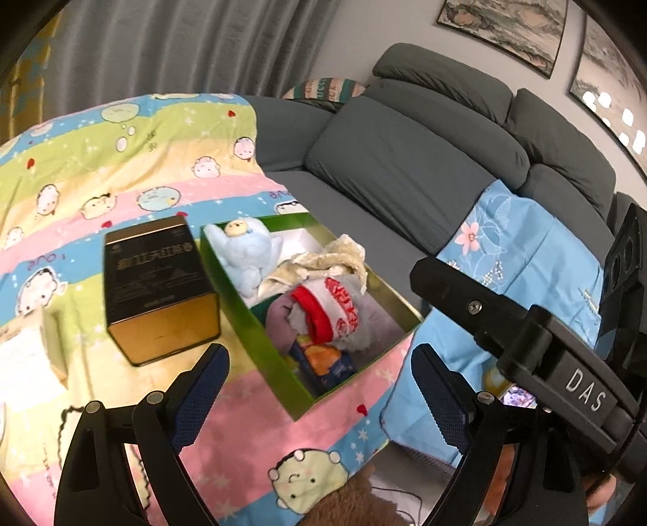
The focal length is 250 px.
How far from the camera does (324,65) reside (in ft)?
3.336

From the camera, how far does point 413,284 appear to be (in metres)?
0.106

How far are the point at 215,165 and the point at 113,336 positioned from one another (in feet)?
1.765

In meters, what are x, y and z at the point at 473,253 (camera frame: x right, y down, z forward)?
(0.418, -0.066, 0.594)

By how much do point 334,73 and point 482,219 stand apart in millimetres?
1100

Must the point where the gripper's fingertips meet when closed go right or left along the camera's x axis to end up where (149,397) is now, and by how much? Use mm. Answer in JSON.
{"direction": "left", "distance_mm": 61}

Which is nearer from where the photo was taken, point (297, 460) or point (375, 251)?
point (297, 460)

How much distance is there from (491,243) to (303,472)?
687 mm

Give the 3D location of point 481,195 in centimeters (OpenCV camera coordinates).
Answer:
(44.2, -22.6, 55.8)

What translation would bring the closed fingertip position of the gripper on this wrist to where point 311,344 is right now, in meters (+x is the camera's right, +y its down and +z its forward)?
(-0.010, 0.035, 0.122)

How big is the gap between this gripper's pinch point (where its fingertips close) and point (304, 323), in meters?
0.129

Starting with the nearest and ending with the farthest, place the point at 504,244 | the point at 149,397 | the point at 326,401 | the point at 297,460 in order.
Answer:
the point at 149,397 → the point at 297,460 → the point at 326,401 → the point at 504,244

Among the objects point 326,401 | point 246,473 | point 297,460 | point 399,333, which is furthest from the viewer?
point 399,333

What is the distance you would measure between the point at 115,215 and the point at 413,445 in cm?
65.5

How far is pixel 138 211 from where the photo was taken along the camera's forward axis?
384mm

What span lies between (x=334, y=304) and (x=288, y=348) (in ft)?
0.225

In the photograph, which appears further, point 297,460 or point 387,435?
point 387,435

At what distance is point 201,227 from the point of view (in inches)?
12.09

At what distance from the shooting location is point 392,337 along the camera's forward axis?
1.093 feet

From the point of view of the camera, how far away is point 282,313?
0.257 m

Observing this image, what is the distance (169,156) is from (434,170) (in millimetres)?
714

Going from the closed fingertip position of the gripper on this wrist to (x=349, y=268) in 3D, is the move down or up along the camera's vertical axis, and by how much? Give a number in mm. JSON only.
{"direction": "up", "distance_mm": 46}

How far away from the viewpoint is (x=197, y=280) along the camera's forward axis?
0.226m

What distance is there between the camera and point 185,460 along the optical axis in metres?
0.168

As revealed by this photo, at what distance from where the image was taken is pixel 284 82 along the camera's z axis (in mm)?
997

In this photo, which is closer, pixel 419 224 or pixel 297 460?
pixel 297 460

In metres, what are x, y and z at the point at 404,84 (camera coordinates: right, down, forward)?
(0.314, -0.724, 0.694)
